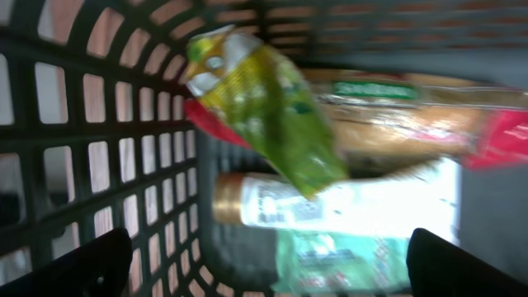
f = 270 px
wrist-cam end effector alignment to the green packet at pixel (272,115) (inches): 0.2 to the right, 0.5 up
the white tube at pixel (330,206) left or right of hand: right
tool tip to the white tube at pixel (330,206) along axis (inches): 4.6
TCP to the green packet at pixel (272,115) along tool axis (inches): 3.9
